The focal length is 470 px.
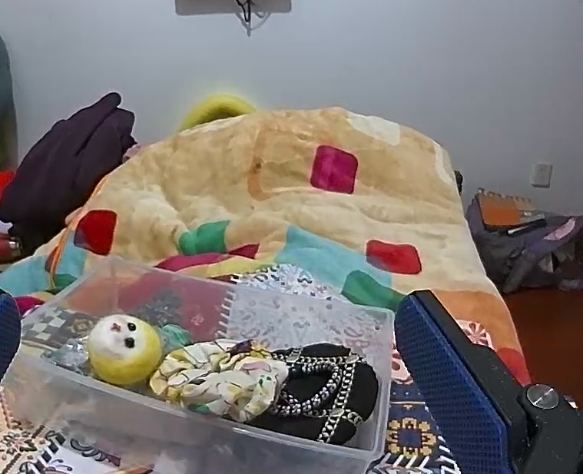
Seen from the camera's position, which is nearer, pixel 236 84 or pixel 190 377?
pixel 190 377

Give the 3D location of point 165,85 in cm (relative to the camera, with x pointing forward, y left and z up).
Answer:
(164.3, 45.8, 55.5)

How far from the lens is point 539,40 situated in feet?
4.861

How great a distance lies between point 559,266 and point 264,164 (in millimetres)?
1154

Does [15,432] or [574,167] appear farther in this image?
[574,167]

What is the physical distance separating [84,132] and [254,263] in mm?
683

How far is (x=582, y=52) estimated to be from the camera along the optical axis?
1.483 meters

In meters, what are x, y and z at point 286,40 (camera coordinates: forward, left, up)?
(1.550, 0.004, 0.675)

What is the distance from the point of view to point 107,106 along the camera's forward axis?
1.109 meters

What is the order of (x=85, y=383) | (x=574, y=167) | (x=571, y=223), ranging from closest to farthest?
(x=85, y=383), (x=571, y=223), (x=574, y=167)

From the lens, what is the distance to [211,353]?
0.998 ft

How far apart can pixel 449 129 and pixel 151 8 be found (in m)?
1.178

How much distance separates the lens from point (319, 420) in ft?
0.892

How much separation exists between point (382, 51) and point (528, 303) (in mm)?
986

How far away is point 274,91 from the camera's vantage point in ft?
5.371

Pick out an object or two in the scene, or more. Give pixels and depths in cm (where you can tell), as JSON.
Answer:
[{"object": "floral scrunchie", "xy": [218, 378], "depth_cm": 24.9}, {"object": "bag", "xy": [525, 234], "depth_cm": 140.8}, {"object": "rumpled patchwork quilt", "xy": [294, 189], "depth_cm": 85.0}, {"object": "clear plastic bin", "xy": [342, 459]}]

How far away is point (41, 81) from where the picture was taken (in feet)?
5.390

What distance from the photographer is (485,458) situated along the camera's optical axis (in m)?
0.075
